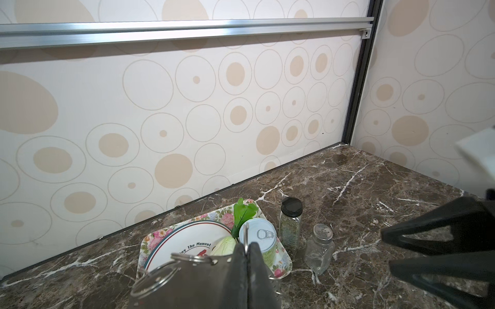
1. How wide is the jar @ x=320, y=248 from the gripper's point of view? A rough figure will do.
Approx. 2 inches.
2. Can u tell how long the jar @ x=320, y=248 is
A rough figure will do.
Approx. 4 inches.
